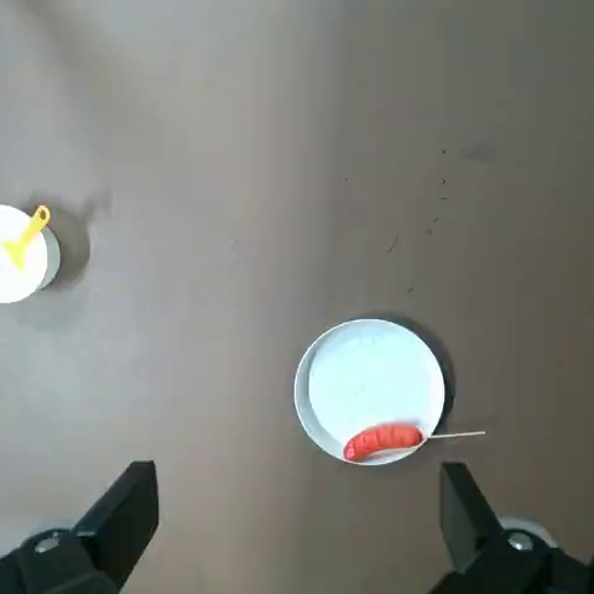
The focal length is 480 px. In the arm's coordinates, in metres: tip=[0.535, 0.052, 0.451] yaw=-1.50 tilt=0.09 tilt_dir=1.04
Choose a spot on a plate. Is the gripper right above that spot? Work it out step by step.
Plate: at (371, 371)
Spot straight below the gripper: (348, 318)
Offset right in the image ≈ 0.028 m
Offset up in the image ≈ -0.066 m
Image right, in the arm's axes = (cos(yaw), sin(yaw)) = (cos(-1.50), sin(-1.50)) = (0.071, -0.997)
Image up, in the arm's axes = (-sin(yaw), cos(yaw)) = (0.997, 0.071)
Move = offset right · image right + offset up · image up = 0.028 · (0.071, -0.997) + (-0.066) · (0.997, 0.071) = (-0.064, -0.033) m
Goal = tip + move = (0.535, 0.052) + (-0.064, -0.033) = (0.471, 0.019) m
Distance to move = √((-0.064)² + (-0.033)²) = 0.072 m
Lined up (within 0.02 m)? 0.072 ≥ 0.02, so no
